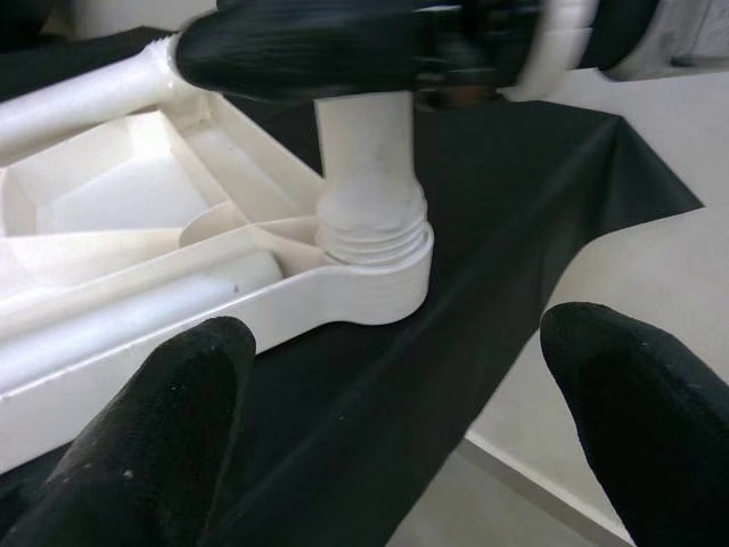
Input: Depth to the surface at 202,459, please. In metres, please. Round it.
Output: 0.07
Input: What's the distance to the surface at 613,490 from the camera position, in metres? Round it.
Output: 0.08
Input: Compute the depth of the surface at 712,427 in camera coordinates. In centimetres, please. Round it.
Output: 6
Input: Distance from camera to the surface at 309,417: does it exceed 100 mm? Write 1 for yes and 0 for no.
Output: 1
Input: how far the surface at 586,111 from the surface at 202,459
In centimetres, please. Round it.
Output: 47
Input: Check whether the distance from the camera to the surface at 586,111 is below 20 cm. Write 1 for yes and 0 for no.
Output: 0
